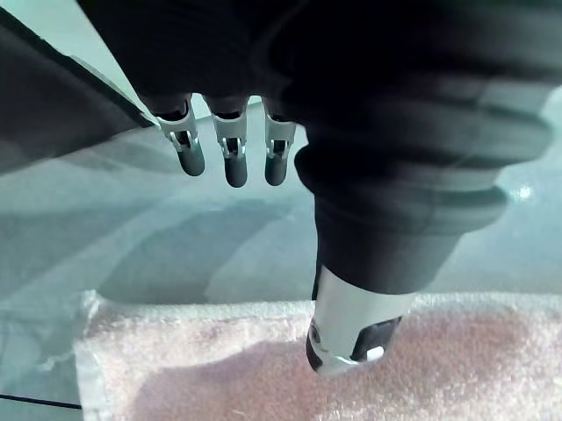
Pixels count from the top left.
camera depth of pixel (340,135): 2.2 inches
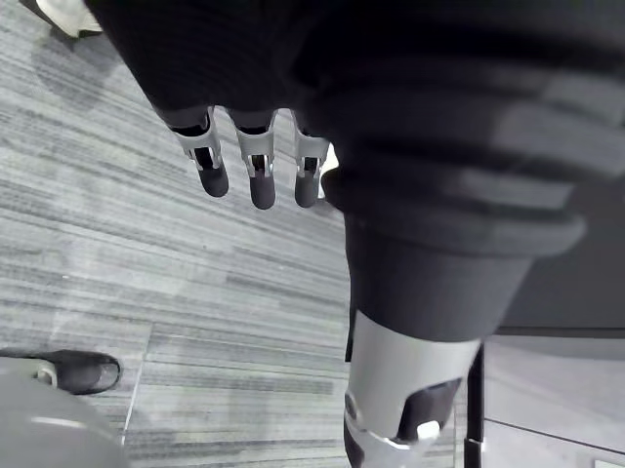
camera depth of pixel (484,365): 40.7 inches
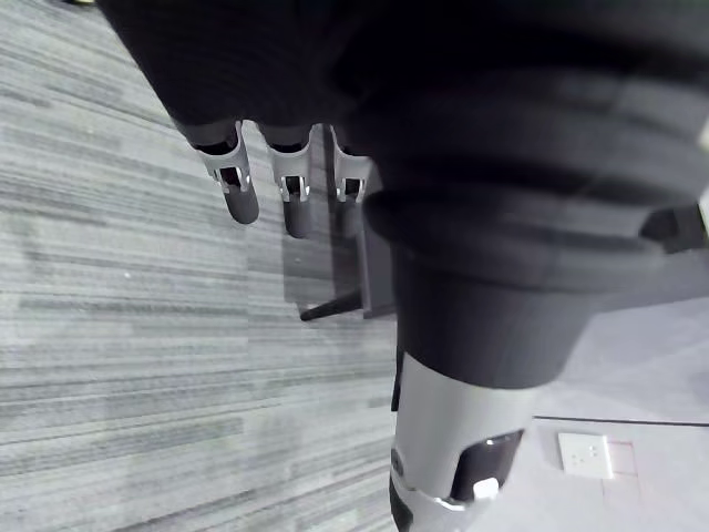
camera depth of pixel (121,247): 21.1 inches
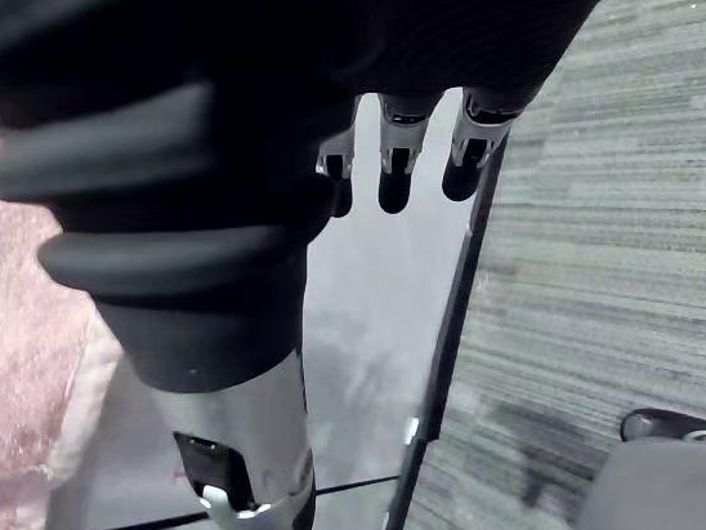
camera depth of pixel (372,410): 22.1 inches
